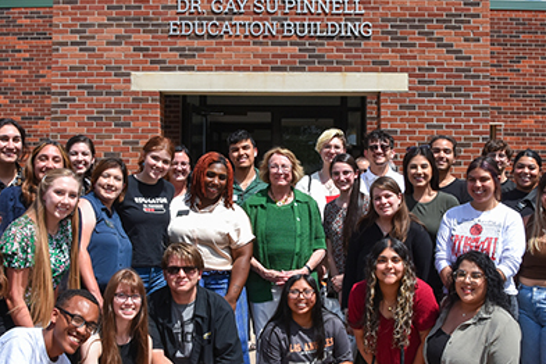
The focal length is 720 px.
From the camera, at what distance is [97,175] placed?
4615mm

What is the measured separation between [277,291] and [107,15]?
4.78m

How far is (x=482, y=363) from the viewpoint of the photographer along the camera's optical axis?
388 cm

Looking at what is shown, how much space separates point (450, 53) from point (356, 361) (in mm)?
4541

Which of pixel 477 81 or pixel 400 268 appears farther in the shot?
pixel 477 81

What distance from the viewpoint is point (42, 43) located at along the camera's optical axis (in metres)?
12.0

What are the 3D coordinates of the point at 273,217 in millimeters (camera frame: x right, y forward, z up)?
(0, 4952, -245)

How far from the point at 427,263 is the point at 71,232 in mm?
2175

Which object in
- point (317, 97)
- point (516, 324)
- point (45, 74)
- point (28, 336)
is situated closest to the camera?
point (28, 336)

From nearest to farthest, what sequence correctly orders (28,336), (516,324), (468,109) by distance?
(28,336)
(516,324)
(468,109)

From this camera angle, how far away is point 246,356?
16.3ft

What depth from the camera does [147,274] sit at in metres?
4.86

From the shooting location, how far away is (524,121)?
11.7 metres

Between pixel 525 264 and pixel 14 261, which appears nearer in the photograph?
pixel 14 261

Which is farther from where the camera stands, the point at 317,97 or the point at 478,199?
the point at 317,97

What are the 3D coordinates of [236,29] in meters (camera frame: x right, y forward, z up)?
(-0.42, 8.37, 1.77)

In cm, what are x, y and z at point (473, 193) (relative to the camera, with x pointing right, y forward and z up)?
(124, 446, -7)

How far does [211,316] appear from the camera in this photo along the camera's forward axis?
432 cm

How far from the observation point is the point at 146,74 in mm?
8335

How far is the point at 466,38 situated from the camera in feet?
27.2

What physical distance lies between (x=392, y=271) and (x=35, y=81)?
9369 mm

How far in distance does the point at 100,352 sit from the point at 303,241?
5.35 feet

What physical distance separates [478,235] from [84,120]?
5.34 meters
